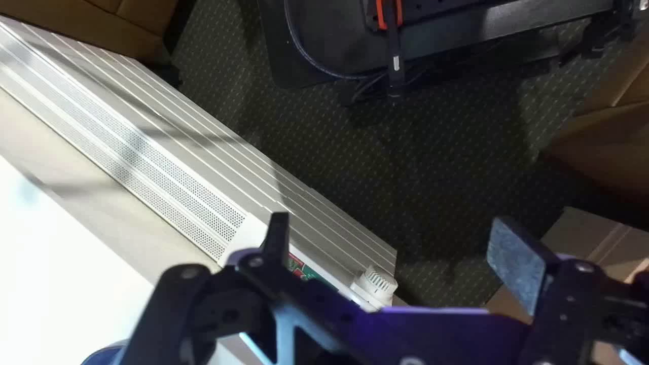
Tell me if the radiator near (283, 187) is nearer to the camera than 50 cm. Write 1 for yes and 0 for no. 0
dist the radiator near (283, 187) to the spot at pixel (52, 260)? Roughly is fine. 0.56 m
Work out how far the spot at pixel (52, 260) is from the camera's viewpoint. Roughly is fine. 0.59 m
